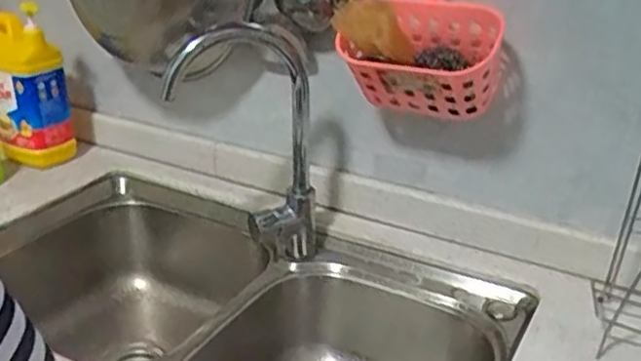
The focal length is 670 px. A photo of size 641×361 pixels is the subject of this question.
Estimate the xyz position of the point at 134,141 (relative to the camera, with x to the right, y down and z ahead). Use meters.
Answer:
(-0.340, -0.071, 1.233)

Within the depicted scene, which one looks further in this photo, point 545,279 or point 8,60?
point 8,60

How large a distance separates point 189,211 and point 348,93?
0.38m

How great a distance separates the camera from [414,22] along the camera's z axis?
88.2 centimetres

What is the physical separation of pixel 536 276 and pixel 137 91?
2.452 ft

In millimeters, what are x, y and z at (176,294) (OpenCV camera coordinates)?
(-257, 203, 1200)

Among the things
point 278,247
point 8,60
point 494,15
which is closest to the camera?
point 494,15

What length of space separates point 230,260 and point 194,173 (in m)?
0.17

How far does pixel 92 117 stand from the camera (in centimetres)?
126.3

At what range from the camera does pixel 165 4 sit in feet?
3.13

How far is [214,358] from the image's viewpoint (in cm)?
103.7

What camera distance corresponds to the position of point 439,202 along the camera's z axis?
3.196ft

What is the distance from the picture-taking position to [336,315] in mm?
1008

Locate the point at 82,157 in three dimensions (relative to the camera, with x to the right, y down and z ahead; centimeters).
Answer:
(-45.0, -4.3, 127.0)

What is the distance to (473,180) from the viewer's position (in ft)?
3.10

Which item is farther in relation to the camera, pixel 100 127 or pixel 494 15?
pixel 100 127

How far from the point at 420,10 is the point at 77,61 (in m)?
0.68

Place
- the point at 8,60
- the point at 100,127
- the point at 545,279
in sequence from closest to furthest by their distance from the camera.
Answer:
the point at 545,279 → the point at 8,60 → the point at 100,127

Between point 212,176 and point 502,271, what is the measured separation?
0.50 m

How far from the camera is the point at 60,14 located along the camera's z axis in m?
1.23

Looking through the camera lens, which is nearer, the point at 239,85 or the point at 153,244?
the point at 239,85

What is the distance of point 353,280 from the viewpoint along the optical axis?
98.1 cm

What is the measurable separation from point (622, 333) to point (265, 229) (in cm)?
48.6
